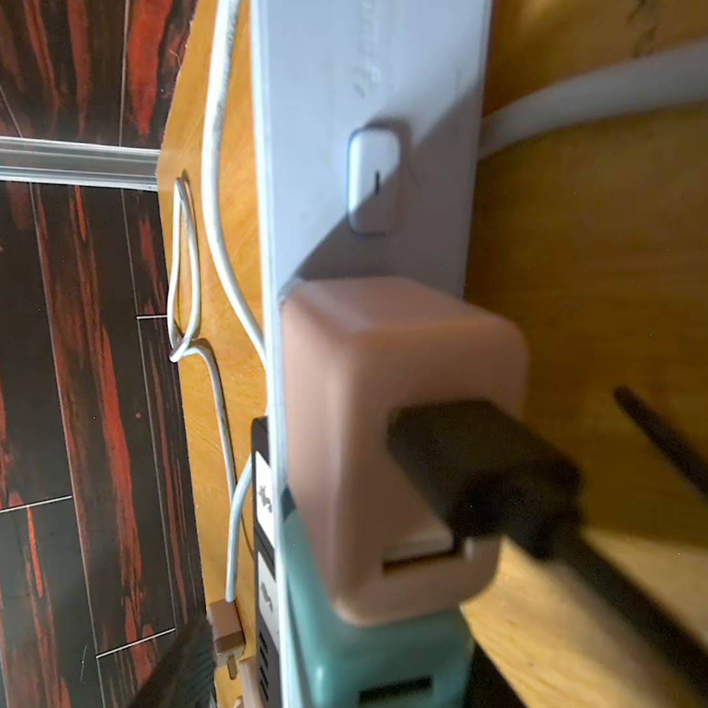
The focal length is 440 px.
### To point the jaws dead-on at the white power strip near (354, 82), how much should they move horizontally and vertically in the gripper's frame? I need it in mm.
right by 2 mm and up by 98 mm

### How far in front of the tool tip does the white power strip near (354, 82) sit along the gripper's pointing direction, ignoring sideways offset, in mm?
26 mm

